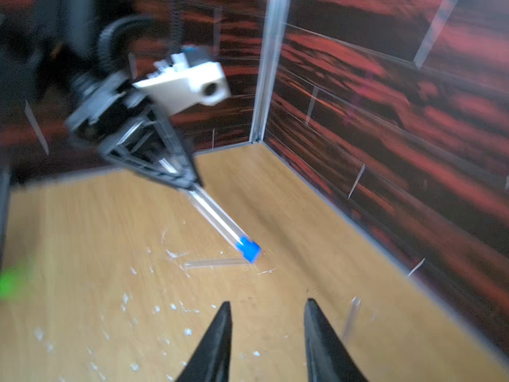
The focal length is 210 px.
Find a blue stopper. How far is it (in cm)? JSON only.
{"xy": [247, 247], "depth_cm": 18.7}
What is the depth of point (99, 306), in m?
0.366
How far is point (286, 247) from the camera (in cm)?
51.6
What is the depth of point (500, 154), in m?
0.356
